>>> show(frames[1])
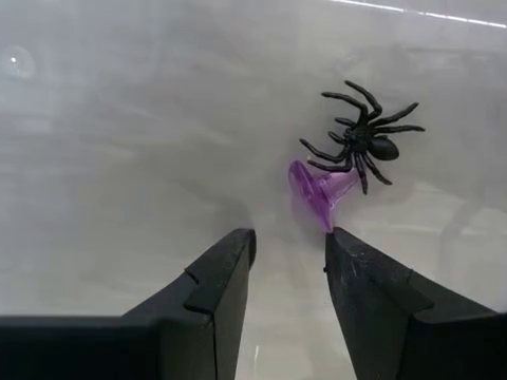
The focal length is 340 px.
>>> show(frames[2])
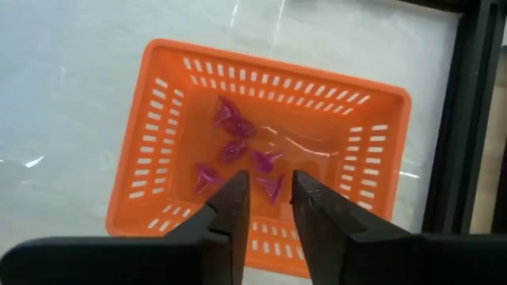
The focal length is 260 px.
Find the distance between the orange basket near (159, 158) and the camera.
~17.1 cm.

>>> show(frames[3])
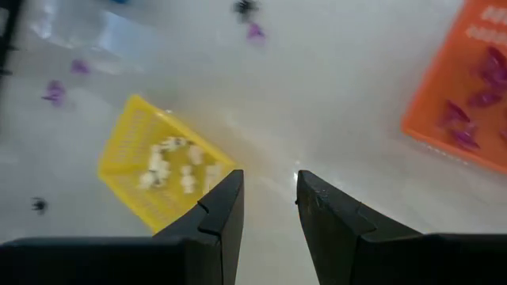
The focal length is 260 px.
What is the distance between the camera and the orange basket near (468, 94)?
~22.1 cm.

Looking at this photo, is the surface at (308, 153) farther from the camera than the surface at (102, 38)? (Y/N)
N.

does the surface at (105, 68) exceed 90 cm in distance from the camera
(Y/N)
N.

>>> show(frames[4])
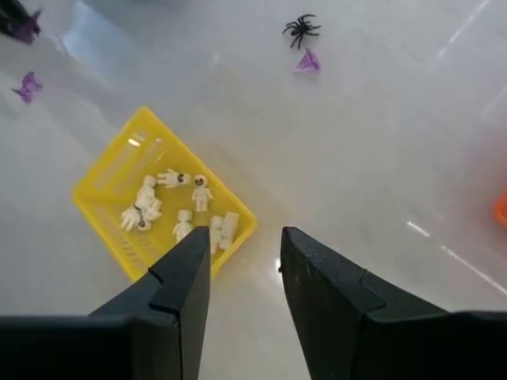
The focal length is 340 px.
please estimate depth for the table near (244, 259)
~31.3 cm.

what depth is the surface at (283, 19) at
~33.3 cm.

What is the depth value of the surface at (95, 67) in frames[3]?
~39.1 cm.

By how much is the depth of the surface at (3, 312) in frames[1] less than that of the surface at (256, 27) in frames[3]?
18.9 cm.

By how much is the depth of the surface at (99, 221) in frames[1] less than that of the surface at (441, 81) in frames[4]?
19.1 cm.

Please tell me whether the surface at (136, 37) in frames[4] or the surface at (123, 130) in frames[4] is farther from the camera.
The surface at (136, 37) in frames[4].

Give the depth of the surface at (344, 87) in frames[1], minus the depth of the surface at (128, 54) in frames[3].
-27.9 cm.

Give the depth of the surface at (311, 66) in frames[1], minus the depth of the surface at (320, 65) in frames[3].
-18.4 cm.

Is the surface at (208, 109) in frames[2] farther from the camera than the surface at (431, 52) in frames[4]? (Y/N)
N.

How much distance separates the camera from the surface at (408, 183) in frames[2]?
~19.8 cm.

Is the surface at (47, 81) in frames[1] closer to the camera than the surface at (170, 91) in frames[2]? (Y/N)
Y.

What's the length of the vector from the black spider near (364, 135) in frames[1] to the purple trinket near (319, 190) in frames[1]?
~1.9 cm.

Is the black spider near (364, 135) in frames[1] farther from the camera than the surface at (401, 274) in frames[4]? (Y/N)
N.

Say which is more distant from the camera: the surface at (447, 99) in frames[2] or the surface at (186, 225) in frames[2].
The surface at (447, 99) in frames[2].

